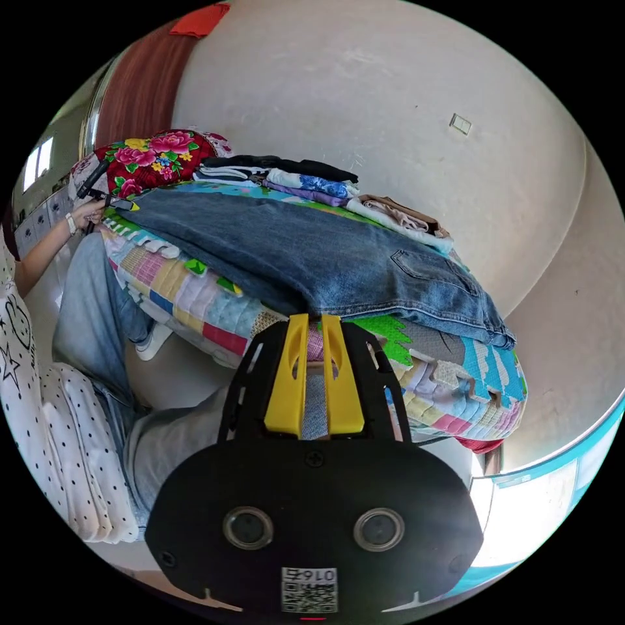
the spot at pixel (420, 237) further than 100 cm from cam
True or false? False.
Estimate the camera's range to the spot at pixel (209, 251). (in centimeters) 31.2
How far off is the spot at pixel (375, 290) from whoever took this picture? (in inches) 11.2
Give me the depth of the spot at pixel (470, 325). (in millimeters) 266
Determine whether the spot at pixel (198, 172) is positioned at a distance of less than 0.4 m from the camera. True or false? False.
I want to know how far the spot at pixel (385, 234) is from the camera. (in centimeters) 49.1
